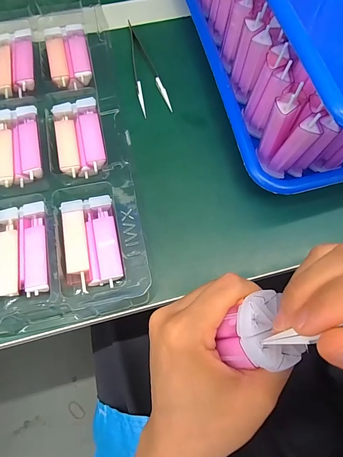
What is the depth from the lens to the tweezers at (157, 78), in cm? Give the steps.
Edge pixels: (127, 20), (172, 112)
True span parallel to the image plane ≈ 10.4 cm
Span in the image = sqrt((172 - 127)^2 + (112 - 20)^2) = 102 px
Focal length ≈ 300 px
Depth = focal length * true span / span in the image = 300 * 10.4 / 102 = 30.6 cm
